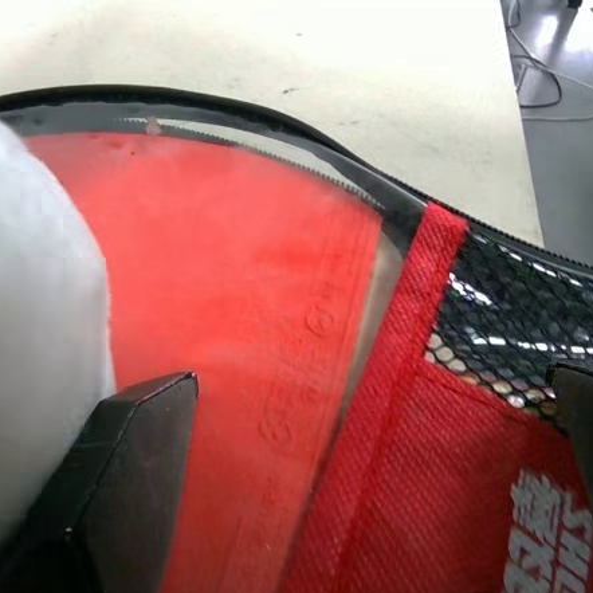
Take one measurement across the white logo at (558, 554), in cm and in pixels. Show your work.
True span ≈ 1.5 cm
Edge pixels: (509, 549), (591, 558)
Span in pixels = √((591 - 509)² + (558 - 549)²) = 82 px
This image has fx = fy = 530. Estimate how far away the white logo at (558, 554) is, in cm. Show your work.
Distance from the camera = focal length × true span / span in pixels = 530 × 1.5 / 82 = 9.7 cm
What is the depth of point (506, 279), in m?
0.122
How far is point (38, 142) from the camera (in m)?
0.143
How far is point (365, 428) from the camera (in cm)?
10.4
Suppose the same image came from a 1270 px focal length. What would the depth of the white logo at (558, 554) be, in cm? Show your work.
Distance from the camera = focal length × true span / span in pixels = 1270 × 1.5 / 82 = 23.2 cm
